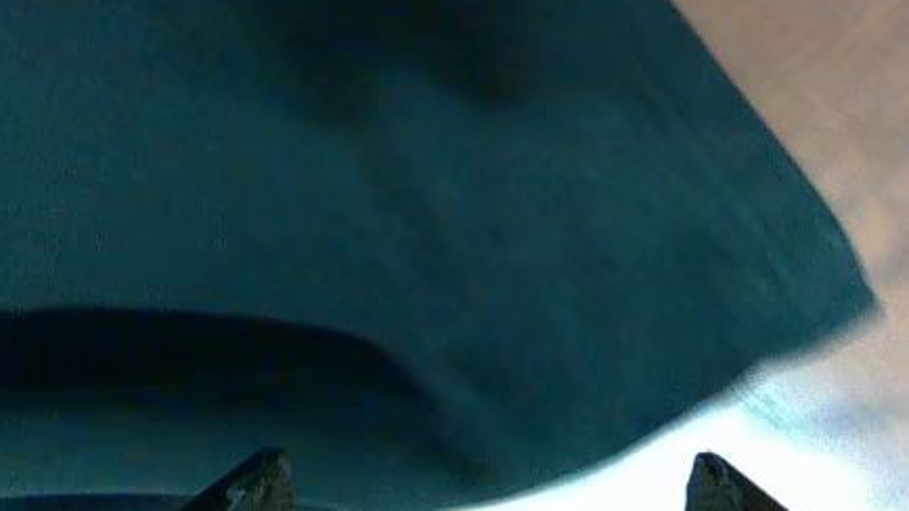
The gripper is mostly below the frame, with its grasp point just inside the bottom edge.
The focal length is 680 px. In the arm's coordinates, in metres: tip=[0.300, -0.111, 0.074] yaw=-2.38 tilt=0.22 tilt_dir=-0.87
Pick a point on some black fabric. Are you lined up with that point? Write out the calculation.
Black fabric: at (248, 116)
Spot straight below the gripper: (487, 320)
Offset right in the image ≈ -0.059 m
Offset up in the image ≈ 0.052 m
Image right, in the arm's axes = (cos(yaw), sin(yaw)) = (cos(-2.38), sin(-2.38)) = (-0.724, -0.690)
Image up, in the arm's axes = (-sin(yaw), cos(yaw)) = (0.690, -0.724)
Move = offset right × image right + offset up × image up = -0.059 × (-0.724, -0.690) + 0.052 × (0.690, -0.724) = (0.079, 0.003) m
Target = tip + move = (0.300, -0.111) + (0.079, 0.003) = (0.379, -0.108) m
Distance to move = √(0.079² + 0.003²) = 0.079 m
Lined up (within 0.02 m)? 0.079 ≥ 0.02, so no
